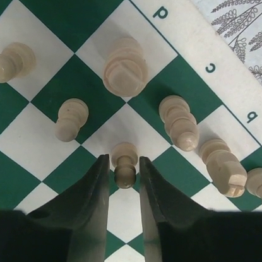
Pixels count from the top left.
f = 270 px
Camera-to-cream pawn @ x=124, y=154 range?
0.151 m.
How far does the camera sit from pixel x=136, y=117?
0.151 m.
Find the depth of pixel x=105, y=43.
0.134 m.
how about pixel x=257, y=74, is it farther than 0.2 m from the camera
No.
distance camera pixel x=55, y=165
0.163 m.
